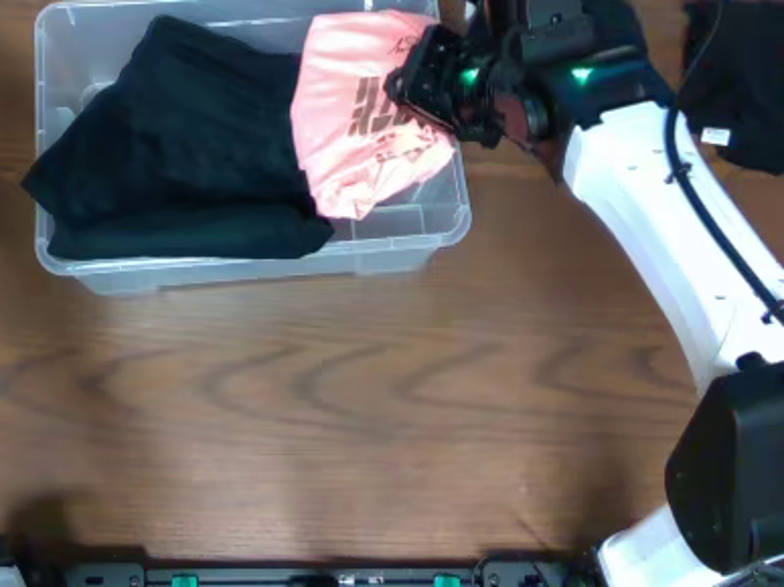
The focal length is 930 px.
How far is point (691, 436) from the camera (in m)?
0.465
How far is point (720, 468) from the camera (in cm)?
44.5
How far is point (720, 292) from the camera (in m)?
0.464
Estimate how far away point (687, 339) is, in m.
0.489
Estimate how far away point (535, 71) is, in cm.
57.4
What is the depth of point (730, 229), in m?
0.484
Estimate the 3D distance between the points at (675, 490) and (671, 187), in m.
0.164
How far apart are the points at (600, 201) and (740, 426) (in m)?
0.169
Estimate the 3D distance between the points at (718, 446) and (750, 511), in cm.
3.4
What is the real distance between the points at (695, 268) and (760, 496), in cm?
11.4
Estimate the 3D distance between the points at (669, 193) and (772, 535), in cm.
18.0
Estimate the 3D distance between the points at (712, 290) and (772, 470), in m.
0.090
